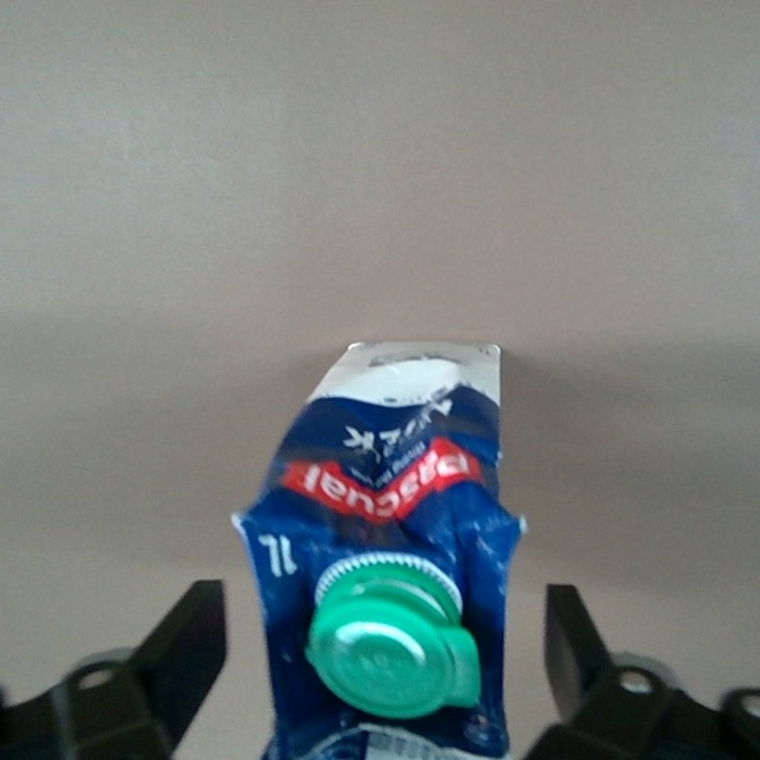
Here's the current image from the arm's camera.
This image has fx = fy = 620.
Measure the gap from the fingertips to the green cap. 5.3 cm.
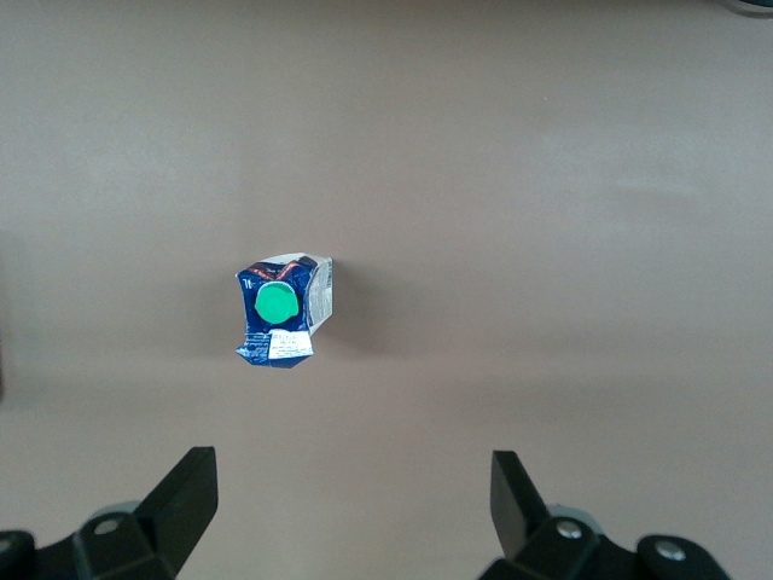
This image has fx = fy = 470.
Measure the gap from the fingertips to the blue milk carton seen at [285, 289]. 22.3 cm.
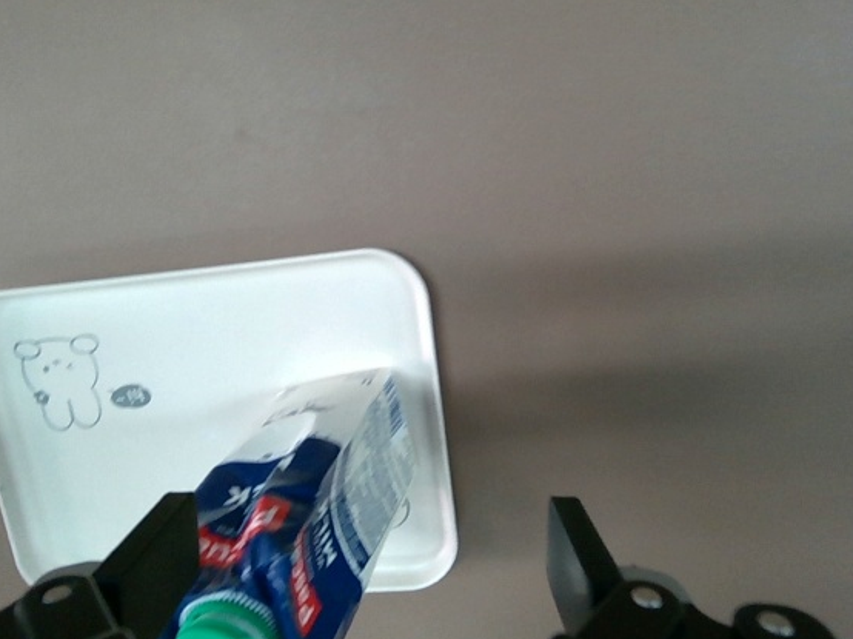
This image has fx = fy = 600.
Measure the gap from the fingertips to the green cap. 6.5 cm.
